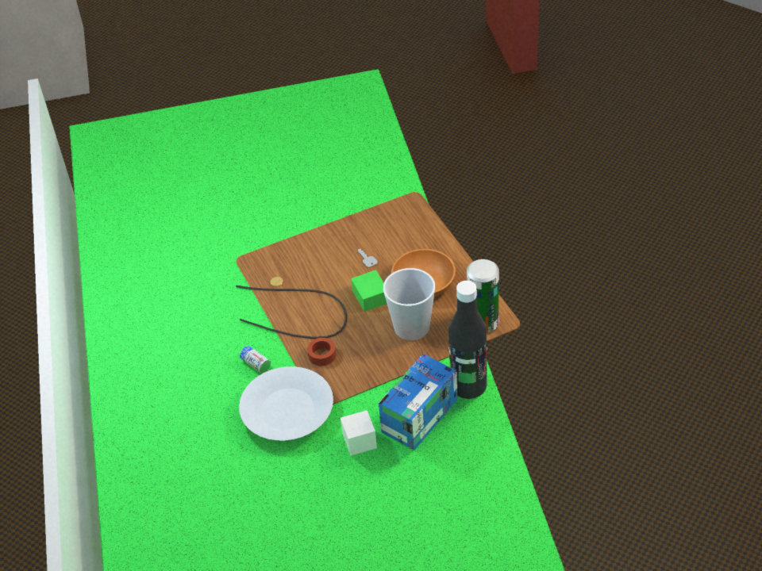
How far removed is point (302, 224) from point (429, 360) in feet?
1.58

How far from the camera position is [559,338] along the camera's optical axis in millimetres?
3244

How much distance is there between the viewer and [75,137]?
2.63 m

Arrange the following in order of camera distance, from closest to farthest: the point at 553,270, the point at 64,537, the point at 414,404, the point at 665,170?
1. the point at 64,537
2. the point at 414,404
3. the point at 553,270
4. the point at 665,170

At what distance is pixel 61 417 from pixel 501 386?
1383 millimetres

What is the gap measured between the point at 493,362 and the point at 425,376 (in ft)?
3.94

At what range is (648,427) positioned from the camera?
3.03 meters

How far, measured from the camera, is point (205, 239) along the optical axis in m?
2.39

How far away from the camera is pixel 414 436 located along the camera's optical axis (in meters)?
2.00

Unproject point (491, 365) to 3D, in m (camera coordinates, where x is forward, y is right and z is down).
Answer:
(3.196, 0.278, 0.200)

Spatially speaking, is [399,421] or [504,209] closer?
[399,421]

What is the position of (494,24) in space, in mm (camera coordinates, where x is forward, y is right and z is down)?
(4121, 368, -843)

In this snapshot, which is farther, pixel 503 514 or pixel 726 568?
pixel 726 568

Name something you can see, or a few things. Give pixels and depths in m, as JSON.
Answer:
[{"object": "key", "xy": [367, 260], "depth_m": 2.314}, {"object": "box", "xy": [418, 401], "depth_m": 1.987}]

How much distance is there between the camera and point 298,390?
6.920 feet

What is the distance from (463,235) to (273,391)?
1.51 meters

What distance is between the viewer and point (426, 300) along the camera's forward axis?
2.10 m

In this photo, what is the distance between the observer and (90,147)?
8.539 feet
